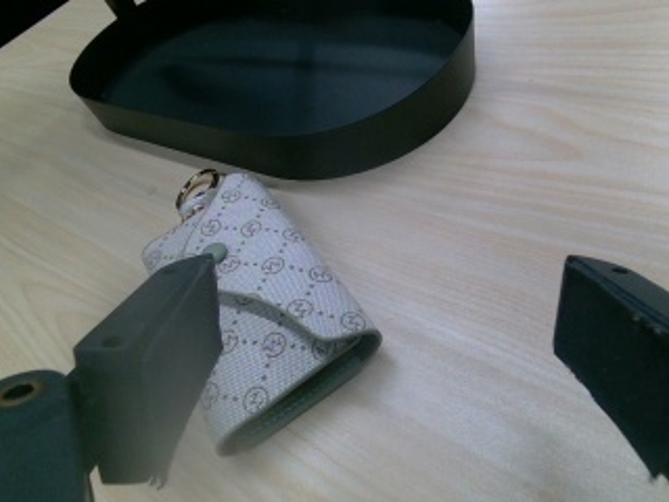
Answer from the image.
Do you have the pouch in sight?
Yes.

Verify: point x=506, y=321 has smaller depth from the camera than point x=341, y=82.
Yes.

